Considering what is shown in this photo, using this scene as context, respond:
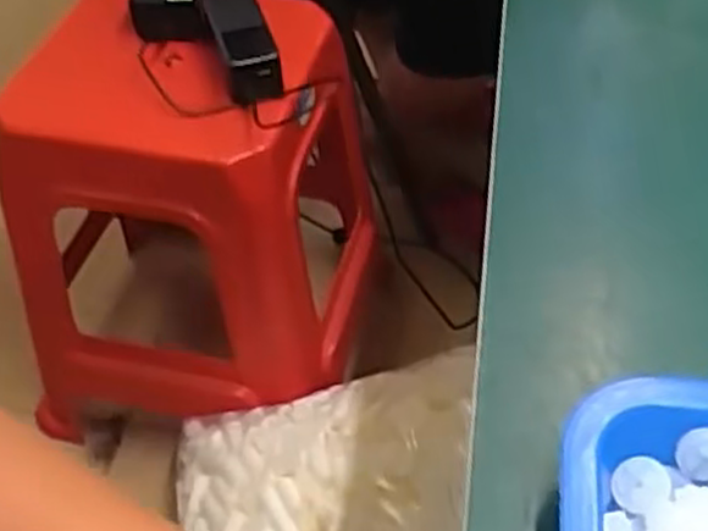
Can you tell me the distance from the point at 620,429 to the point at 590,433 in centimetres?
2.0

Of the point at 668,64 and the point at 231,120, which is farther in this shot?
the point at 231,120

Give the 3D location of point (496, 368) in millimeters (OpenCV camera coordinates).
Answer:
(61, 44, 407)

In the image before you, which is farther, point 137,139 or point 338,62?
point 338,62

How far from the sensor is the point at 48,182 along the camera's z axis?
986mm

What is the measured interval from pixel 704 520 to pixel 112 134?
75.8 centimetres

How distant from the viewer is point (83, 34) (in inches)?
41.21

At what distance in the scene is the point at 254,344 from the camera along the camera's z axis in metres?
1.125

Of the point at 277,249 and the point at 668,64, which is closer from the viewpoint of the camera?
the point at 668,64

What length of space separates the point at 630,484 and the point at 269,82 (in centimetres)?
70.7

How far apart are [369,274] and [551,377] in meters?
1.073

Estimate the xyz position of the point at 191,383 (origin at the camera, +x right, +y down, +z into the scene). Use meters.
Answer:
(-0.189, 0.137, 1.130)

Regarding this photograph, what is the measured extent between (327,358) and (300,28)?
398 millimetres

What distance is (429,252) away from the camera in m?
1.477

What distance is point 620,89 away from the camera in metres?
0.548

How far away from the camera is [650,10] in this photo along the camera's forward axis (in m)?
0.592

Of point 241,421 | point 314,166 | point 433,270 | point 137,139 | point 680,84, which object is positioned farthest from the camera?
point 433,270

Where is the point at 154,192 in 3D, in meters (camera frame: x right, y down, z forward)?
(-0.198, -0.073, 0.963)

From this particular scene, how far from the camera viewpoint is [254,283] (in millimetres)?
1063

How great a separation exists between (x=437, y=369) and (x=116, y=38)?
0.497 meters

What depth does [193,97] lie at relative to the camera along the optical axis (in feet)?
3.335

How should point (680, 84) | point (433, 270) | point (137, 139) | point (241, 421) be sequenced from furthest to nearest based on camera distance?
point (433, 270)
point (241, 421)
point (137, 139)
point (680, 84)

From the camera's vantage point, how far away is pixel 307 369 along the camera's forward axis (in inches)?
45.57
